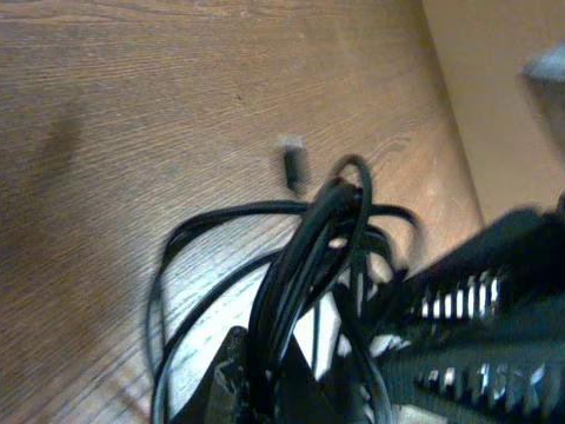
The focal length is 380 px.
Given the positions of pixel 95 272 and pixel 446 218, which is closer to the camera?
pixel 95 272

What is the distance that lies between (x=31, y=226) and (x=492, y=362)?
0.161m

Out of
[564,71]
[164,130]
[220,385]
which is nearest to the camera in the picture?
[220,385]

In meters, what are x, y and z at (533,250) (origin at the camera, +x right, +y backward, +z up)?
(0.093, -0.144, -0.014)

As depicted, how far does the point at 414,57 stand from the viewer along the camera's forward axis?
0.632 meters

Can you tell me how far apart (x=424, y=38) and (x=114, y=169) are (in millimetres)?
707

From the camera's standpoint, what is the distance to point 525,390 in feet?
0.399

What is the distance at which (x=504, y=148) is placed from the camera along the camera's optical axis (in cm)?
77.9

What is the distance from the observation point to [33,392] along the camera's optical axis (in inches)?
5.05

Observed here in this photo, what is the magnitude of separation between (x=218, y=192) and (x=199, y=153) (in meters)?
0.024

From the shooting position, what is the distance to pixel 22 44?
14.6cm

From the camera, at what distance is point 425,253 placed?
1.618 feet

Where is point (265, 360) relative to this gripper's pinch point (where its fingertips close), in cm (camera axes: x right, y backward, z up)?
(0.1, 1.5, 0.3)

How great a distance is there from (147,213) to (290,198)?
11.9cm

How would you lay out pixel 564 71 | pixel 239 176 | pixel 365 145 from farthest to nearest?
1. pixel 365 145
2. pixel 239 176
3. pixel 564 71

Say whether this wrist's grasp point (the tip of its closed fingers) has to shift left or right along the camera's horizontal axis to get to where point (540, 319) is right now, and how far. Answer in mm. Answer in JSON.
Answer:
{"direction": "right", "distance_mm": 78}

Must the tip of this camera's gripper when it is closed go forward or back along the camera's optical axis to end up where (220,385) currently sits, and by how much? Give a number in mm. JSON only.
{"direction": "back", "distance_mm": 31}

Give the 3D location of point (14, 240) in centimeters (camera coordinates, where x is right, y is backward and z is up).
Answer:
(-9.6, -13.2, -1.0)

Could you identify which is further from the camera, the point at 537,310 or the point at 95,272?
the point at 95,272

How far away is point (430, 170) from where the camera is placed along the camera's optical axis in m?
0.583

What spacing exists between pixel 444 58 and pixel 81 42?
0.762 meters

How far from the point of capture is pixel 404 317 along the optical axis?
0.146 m

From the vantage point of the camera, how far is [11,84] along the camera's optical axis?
140 mm

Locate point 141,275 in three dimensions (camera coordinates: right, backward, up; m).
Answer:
(-0.063, -0.170, -0.028)

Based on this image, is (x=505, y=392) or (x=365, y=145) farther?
(x=365, y=145)

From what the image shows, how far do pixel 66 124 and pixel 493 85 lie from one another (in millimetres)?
793

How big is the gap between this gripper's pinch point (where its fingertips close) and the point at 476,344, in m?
0.065
